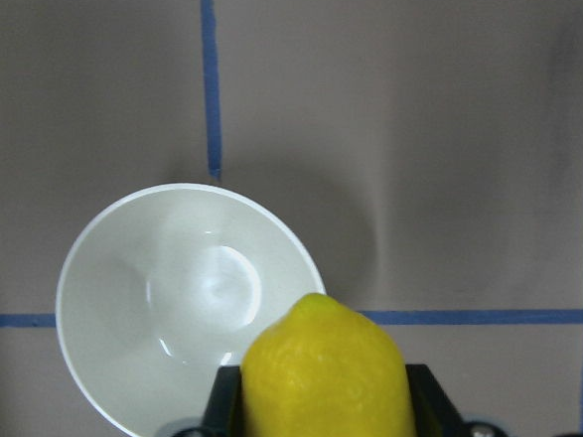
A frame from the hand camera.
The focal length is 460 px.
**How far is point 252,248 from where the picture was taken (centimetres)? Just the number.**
30.4

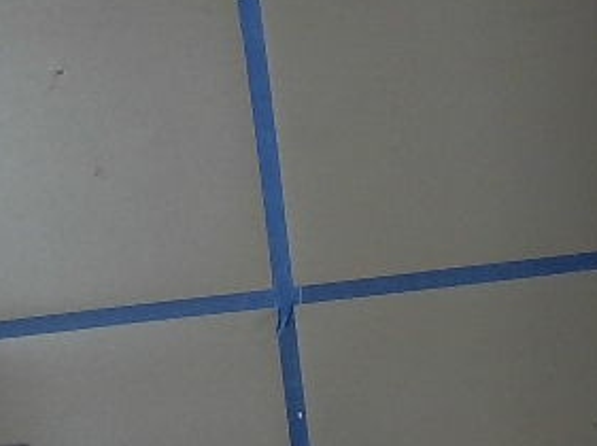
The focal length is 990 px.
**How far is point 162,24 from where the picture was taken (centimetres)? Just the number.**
45.2

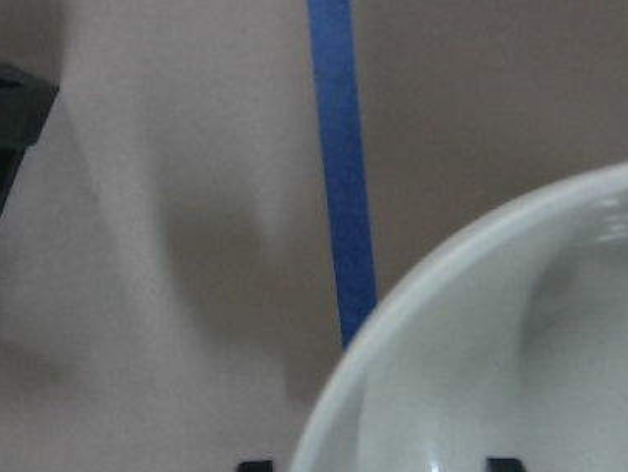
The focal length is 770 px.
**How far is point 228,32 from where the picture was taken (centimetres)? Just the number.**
17.9

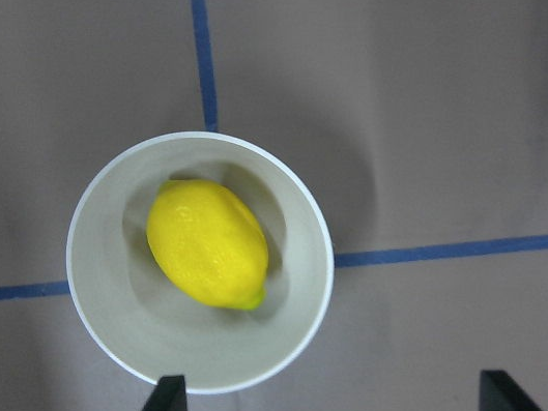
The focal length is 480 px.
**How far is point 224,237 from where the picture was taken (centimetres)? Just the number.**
27.8

